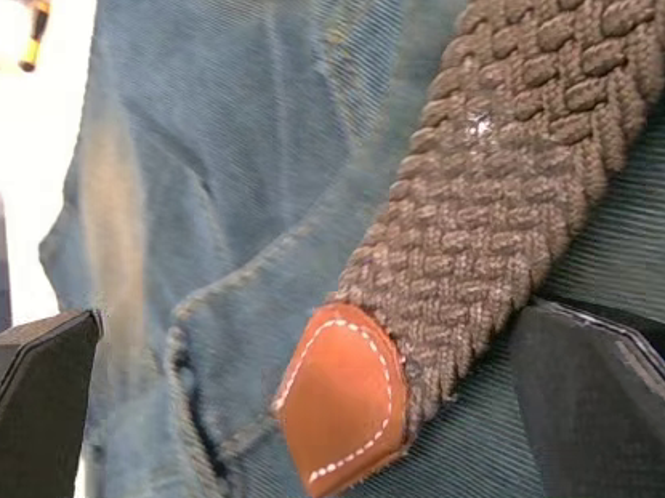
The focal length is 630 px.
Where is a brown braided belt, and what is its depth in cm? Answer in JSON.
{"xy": [577, 24], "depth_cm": 8.3}
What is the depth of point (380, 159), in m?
0.124
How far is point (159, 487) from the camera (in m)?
0.196
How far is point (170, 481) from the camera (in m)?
0.182
